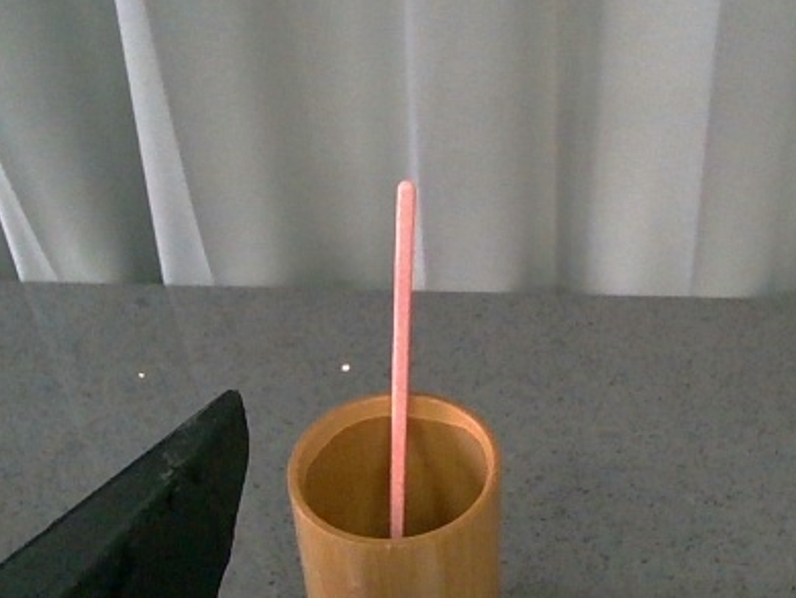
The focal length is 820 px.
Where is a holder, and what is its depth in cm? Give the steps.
Position in the image: (396, 586)
Endpoints: (301, 553), (499, 553)
Size in pixels = 499 − 301 = 198 px
True size ≈ 7.5 cm
Distance from the camera = focal length × true size ÷ size in pixels = 820 × 7.5 ÷ 198 = 31.1 cm
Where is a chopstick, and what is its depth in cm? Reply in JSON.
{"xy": [401, 347], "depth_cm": 33.6}
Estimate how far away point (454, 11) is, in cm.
52.6
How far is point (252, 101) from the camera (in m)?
0.580
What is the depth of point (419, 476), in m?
0.354
